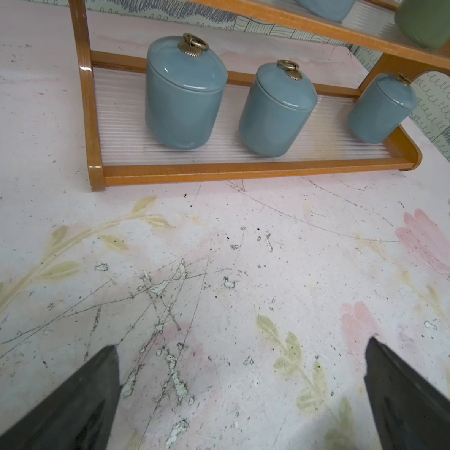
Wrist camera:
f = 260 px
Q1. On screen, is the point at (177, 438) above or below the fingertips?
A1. below

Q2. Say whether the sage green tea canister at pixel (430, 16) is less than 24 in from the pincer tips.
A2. yep

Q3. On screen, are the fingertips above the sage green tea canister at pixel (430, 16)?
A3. nope

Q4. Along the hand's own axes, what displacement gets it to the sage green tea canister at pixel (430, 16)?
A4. right by 8.5 in / up by 5.7 in / forward by 11.7 in

